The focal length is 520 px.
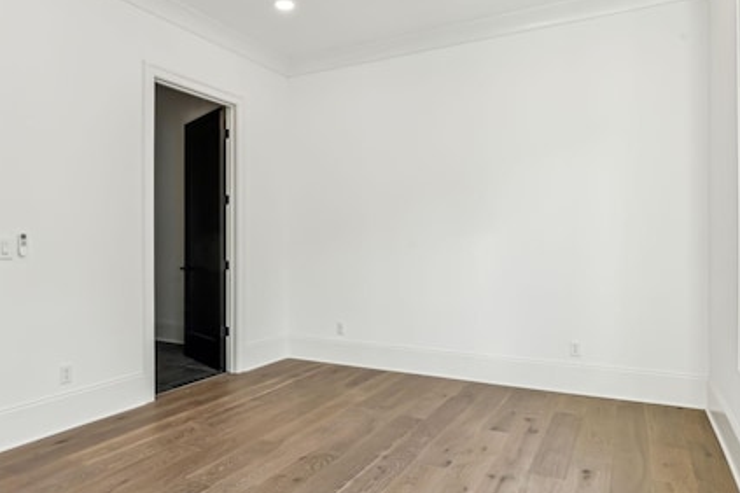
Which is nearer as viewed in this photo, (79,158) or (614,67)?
(79,158)

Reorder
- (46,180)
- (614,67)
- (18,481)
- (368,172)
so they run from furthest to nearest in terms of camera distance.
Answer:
(368,172), (614,67), (46,180), (18,481)

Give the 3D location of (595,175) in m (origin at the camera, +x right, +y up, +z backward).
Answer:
(1.70, 0.53, -3.93)

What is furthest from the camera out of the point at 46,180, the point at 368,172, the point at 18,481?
the point at 368,172

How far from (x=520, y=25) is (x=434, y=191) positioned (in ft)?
4.85

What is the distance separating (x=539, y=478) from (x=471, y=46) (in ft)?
11.0

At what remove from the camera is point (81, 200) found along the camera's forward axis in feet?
10.8

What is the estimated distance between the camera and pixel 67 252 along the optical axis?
10.6ft

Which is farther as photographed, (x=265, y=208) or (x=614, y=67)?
(x=265, y=208)

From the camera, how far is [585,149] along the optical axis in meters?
3.96

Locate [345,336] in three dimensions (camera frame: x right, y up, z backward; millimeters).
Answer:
(-240, -866, -4950)

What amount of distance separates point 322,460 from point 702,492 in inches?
72.6

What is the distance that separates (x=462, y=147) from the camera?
442cm

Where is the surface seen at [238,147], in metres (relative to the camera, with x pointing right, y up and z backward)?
(-1.18, 0.89, -4.63)

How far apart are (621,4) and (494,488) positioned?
3429 mm

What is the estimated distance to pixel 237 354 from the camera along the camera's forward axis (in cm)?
461

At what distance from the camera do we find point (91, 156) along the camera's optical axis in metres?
3.36

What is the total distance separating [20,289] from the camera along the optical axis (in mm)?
2971

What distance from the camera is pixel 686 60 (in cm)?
366

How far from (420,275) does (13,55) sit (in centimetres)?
329

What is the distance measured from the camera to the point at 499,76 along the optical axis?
168 inches

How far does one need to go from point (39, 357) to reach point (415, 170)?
124 inches

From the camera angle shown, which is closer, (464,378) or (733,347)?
(733,347)
